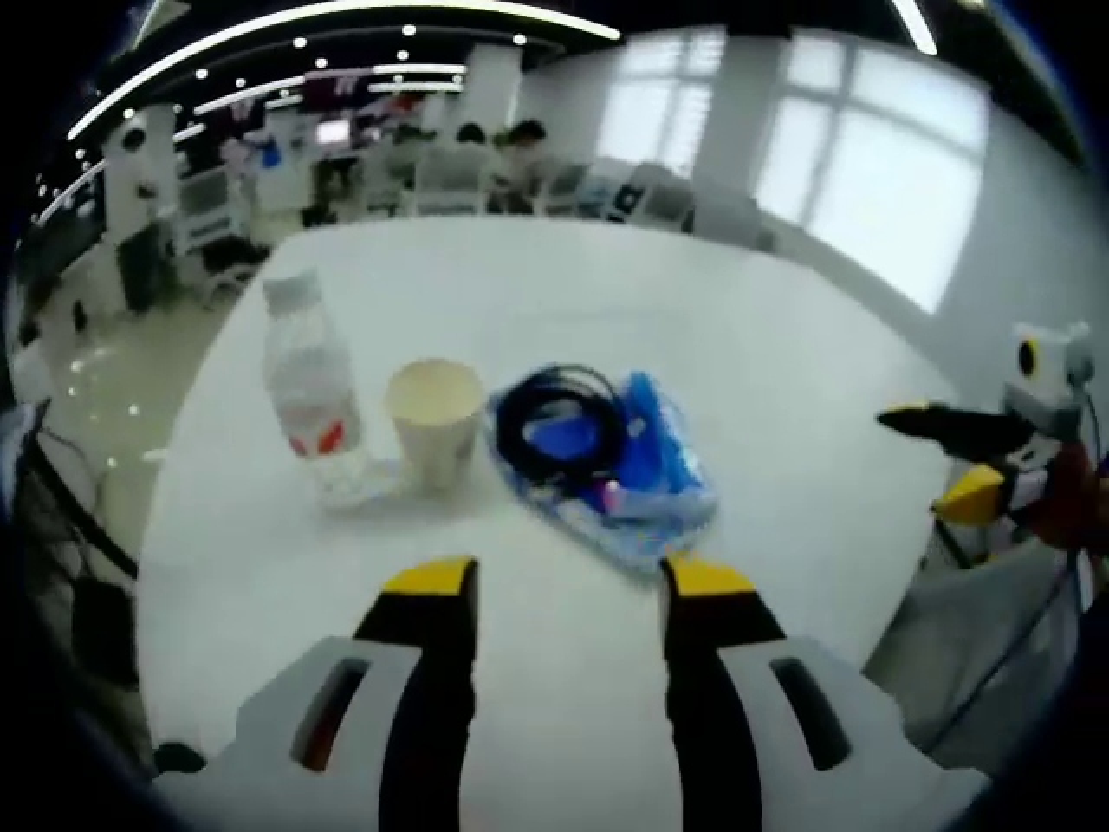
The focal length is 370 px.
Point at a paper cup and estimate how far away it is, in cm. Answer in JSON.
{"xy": [434, 397], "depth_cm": 23.4}
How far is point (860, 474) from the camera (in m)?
0.380
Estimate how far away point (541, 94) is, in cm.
440.4
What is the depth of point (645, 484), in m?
0.268
